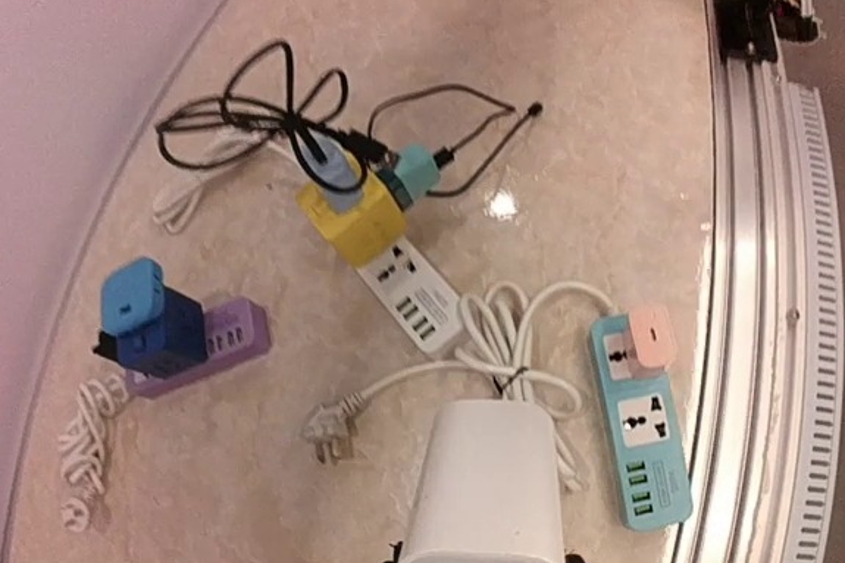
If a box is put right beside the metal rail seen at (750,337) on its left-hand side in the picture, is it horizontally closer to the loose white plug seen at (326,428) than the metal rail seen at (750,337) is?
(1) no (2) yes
(2)

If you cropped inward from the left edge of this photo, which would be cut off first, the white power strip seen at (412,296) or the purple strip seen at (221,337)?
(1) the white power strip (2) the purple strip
(2)

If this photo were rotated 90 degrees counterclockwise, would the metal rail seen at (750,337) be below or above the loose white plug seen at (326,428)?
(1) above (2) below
(1)

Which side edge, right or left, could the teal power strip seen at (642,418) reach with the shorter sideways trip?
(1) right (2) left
(1)

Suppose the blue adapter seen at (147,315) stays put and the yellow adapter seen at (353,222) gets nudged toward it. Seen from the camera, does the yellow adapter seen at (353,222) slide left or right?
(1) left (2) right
(1)

